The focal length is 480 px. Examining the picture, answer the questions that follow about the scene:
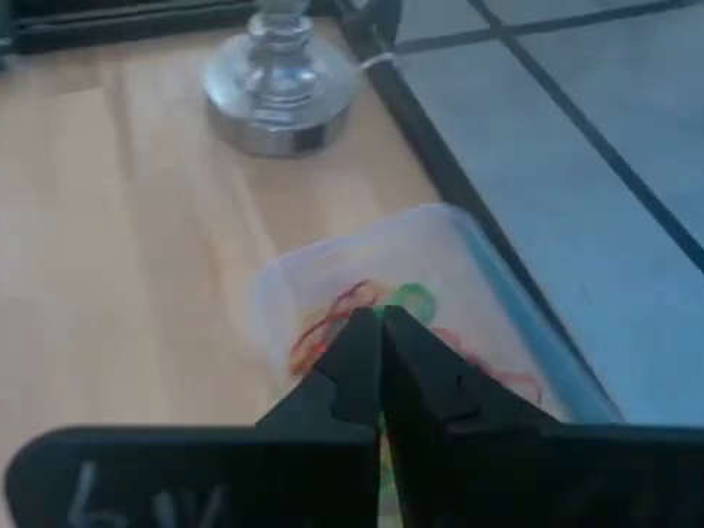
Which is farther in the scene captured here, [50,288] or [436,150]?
[436,150]

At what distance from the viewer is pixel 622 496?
36 millimetres

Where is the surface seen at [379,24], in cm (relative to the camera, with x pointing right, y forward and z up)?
(2.7, 47.3, 23.8)

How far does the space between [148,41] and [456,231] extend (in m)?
0.34

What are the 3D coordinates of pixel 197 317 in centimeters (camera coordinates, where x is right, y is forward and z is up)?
(-10.3, 31.2, -3.6)

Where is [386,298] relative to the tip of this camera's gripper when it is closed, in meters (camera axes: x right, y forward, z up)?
(0.020, 0.230, -0.006)

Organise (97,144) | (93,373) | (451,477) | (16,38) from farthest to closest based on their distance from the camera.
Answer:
(16,38) → (97,144) → (93,373) → (451,477)

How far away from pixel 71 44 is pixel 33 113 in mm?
88

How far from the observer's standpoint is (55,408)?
269 mm

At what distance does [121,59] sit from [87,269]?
0.738 ft

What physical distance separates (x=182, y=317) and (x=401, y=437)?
260 mm

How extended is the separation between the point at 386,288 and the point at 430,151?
13.9 cm

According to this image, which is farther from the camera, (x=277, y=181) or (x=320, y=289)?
(x=277, y=181)

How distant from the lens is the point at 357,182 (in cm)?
39.1

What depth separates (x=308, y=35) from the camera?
14.13 inches

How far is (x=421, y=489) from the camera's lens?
71mm

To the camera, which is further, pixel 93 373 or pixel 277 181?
pixel 277 181

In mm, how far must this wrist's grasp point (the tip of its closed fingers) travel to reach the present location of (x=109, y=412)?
231

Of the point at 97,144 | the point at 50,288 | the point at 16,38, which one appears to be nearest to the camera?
the point at 50,288

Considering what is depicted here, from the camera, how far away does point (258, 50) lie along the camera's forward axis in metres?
0.36

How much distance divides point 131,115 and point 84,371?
224mm

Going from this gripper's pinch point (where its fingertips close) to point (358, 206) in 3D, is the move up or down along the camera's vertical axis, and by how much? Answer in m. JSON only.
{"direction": "up", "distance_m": 0.064}

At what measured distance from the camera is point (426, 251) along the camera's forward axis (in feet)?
1.20

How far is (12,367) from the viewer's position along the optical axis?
27.6cm

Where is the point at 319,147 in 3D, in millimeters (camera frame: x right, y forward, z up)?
(-28, 396, 97)

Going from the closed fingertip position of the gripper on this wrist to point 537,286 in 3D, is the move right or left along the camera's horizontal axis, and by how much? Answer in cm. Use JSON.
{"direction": "right", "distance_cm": 13.3}

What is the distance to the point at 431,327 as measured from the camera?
0.33 m
